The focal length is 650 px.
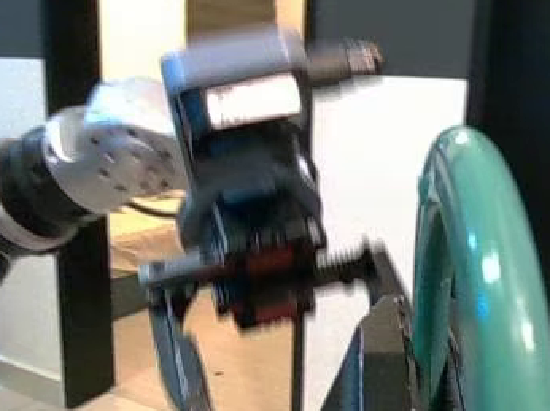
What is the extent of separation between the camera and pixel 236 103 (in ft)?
0.737

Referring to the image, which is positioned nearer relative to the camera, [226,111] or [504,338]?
[504,338]

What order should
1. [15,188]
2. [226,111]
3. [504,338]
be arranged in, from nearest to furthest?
[504,338], [226,111], [15,188]

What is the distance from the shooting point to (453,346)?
0.075 meters

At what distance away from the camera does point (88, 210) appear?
0.391 metres

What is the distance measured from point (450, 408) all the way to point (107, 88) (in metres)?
0.319

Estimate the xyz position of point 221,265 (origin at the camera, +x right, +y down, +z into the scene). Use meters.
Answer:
(-0.020, 0.023, 0.252)

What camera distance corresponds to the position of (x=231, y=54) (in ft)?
0.751

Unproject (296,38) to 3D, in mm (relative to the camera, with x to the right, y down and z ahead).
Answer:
(8, -61, 236)

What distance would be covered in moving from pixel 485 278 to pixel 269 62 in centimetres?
18.1

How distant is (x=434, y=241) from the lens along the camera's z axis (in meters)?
0.072

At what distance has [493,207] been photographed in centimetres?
6.3

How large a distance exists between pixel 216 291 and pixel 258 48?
9.6 centimetres

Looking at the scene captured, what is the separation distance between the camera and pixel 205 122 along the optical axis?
224 millimetres

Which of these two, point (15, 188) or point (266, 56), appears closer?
point (266, 56)

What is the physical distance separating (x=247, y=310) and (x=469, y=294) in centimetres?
20.6

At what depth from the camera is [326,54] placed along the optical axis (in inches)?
10.16

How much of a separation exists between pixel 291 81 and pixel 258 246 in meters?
0.063

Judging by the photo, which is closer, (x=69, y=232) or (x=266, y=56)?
(x=266, y=56)

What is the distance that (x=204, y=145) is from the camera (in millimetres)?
239

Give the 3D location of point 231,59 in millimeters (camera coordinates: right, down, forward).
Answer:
(-14, -51, 228)

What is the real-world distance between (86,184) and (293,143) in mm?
169

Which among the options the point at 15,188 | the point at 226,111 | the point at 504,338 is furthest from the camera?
the point at 15,188
